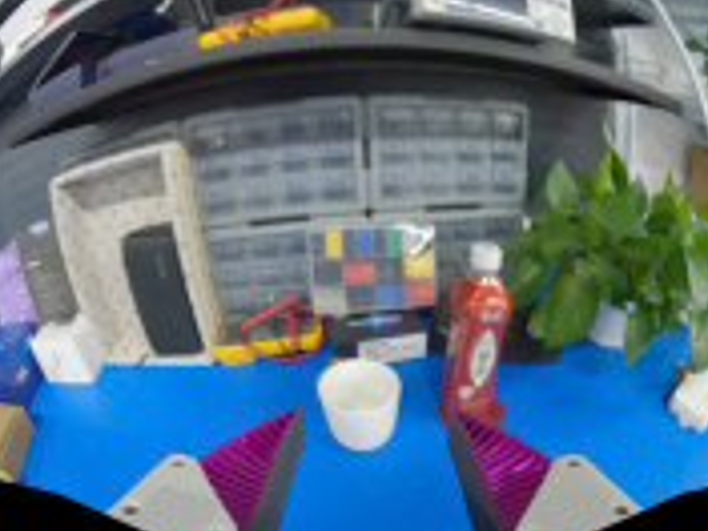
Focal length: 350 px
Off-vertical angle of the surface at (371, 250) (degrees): 16
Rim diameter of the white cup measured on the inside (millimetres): 79
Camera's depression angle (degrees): 23
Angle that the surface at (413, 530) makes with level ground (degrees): 0
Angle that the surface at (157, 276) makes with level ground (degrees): 88
